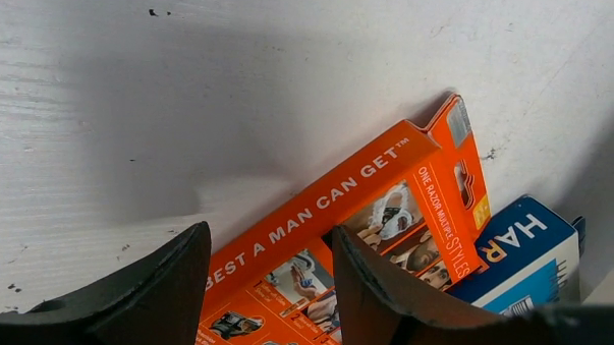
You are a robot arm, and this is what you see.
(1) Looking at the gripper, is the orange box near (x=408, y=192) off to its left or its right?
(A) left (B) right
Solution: (B)
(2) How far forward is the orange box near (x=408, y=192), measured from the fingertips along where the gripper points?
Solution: 1.8 cm
